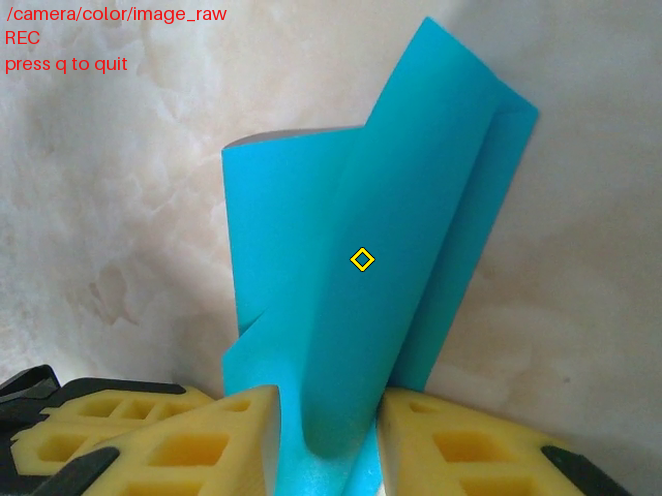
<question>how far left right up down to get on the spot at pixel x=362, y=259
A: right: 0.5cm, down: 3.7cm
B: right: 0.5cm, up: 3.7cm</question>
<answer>B: right: 0.5cm, up: 3.7cm</answer>
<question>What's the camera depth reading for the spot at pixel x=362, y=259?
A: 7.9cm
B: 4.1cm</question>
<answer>A: 7.9cm</answer>
